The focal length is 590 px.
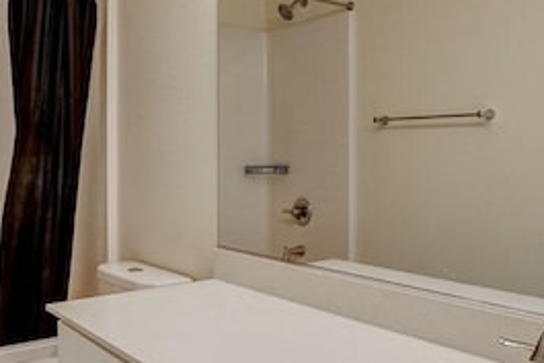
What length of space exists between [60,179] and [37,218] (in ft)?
0.59

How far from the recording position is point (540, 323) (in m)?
1.19

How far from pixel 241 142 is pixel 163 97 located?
0.49 metres

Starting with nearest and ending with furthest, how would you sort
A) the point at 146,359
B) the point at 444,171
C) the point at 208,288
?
the point at 146,359
the point at 444,171
the point at 208,288

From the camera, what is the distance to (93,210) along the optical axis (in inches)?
108

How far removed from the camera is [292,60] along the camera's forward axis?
182 centimetres

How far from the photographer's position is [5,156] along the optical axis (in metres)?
3.09

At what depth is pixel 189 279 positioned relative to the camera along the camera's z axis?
2119 millimetres

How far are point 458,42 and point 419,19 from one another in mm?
127

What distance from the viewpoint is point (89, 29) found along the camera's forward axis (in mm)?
2471

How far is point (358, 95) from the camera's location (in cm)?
164

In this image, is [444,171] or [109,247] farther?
[109,247]

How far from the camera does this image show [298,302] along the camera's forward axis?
1704 mm

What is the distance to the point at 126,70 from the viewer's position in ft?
8.22

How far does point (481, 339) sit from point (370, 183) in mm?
500

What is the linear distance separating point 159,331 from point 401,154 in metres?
0.74

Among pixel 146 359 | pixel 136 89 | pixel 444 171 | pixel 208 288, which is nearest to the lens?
pixel 146 359

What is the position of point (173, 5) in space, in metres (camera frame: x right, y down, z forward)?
(-0.38, -0.67, 2.21)

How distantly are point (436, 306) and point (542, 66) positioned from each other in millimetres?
564

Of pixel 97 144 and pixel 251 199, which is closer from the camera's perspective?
pixel 251 199

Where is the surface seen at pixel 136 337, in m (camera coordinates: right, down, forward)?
(-0.31, 0.35, 1.34)

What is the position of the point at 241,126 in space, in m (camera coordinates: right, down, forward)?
(-0.11, -0.19, 1.98)

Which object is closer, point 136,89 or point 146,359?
point 146,359
